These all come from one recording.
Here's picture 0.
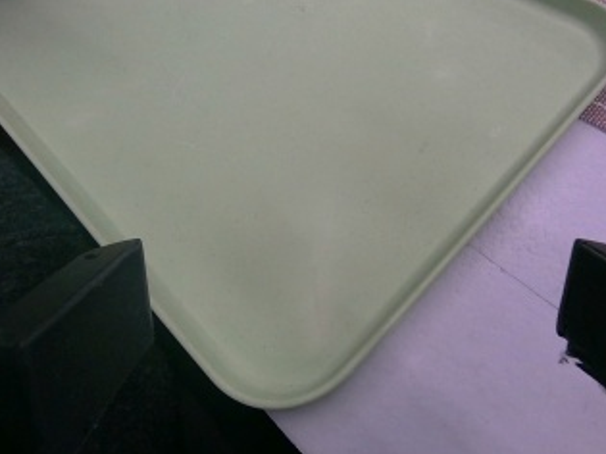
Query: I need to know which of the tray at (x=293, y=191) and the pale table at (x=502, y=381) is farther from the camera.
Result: The tray
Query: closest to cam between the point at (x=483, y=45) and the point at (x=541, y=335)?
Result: The point at (x=541, y=335)
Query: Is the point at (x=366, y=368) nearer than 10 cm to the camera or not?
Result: No
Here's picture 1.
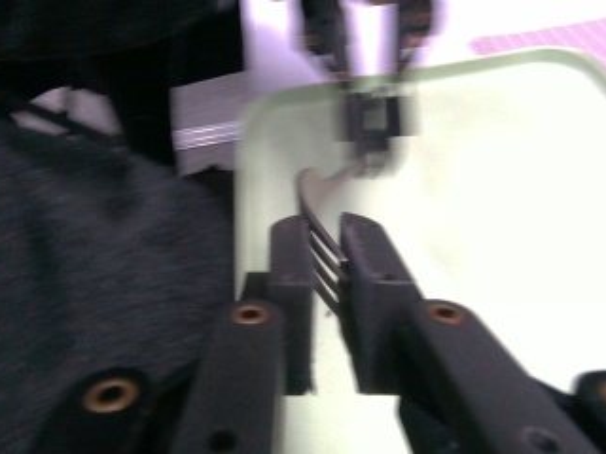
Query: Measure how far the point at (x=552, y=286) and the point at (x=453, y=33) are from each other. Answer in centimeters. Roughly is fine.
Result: 26 cm
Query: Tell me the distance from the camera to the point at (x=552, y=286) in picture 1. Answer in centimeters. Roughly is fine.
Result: 22 cm
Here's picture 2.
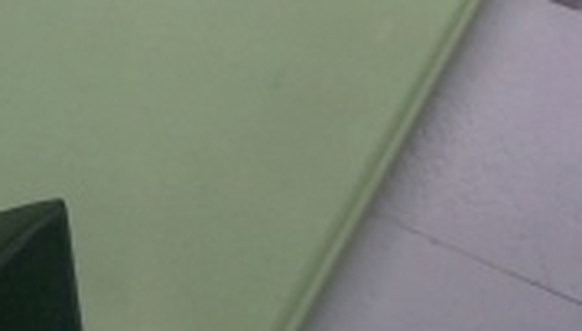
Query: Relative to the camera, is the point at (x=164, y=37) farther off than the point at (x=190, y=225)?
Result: Yes
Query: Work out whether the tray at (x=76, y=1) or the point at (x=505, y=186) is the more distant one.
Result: The tray at (x=76, y=1)
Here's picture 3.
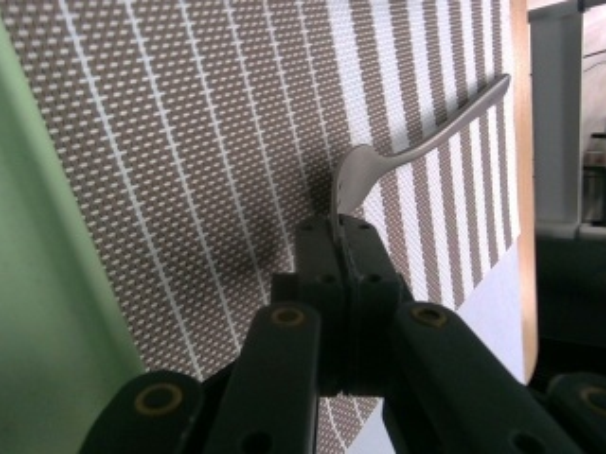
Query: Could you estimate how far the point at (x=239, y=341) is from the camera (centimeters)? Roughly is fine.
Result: 11 cm
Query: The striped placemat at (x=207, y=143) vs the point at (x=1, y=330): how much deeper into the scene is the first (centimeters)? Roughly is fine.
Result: 3 cm
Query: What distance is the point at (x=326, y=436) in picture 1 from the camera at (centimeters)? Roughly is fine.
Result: 19 cm
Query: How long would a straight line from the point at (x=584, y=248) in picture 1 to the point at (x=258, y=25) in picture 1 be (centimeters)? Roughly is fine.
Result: 36 cm
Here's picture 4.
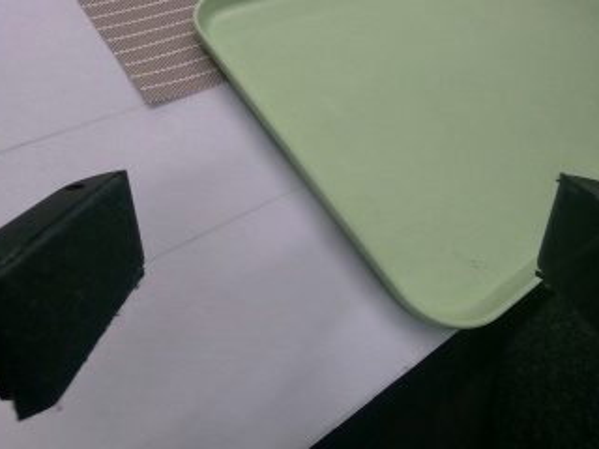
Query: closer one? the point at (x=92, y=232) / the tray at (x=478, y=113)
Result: The point at (x=92, y=232)
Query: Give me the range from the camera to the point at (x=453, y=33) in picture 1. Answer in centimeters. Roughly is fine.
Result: 38 cm
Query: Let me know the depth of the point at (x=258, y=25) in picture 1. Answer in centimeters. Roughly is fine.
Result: 43 cm
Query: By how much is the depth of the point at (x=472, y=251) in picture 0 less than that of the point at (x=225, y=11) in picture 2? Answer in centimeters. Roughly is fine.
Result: 5 cm
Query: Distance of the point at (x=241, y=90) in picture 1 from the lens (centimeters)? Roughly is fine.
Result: 136 cm
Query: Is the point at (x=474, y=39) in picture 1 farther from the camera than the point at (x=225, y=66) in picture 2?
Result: Yes
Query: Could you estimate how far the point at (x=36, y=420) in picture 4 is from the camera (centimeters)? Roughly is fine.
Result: 15 cm
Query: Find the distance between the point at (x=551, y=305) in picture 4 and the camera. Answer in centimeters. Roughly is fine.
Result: 24 cm
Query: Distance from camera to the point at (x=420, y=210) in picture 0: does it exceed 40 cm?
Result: No
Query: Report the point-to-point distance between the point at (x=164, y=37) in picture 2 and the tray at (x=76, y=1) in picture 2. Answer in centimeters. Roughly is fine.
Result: 4 cm
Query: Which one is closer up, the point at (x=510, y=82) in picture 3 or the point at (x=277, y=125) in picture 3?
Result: The point at (x=277, y=125) in picture 3
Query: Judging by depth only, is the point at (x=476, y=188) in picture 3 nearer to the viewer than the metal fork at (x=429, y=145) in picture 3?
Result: No
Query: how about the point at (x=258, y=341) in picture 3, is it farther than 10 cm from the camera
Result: No
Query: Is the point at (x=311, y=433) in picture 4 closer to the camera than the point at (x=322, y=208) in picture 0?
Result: Yes
